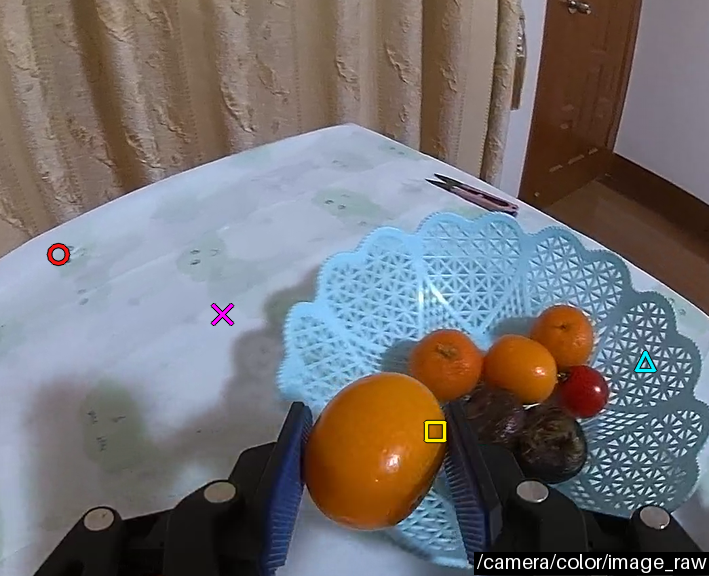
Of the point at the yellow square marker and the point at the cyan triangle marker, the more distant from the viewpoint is the point at the cyan triangle marker.
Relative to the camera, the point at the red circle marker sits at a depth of 0.336 meters.
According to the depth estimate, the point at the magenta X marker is 0.279 meters from the camera.
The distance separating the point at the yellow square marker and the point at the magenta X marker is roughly 0.211 meters.
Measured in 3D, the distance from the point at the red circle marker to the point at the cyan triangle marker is 0.485 meters.
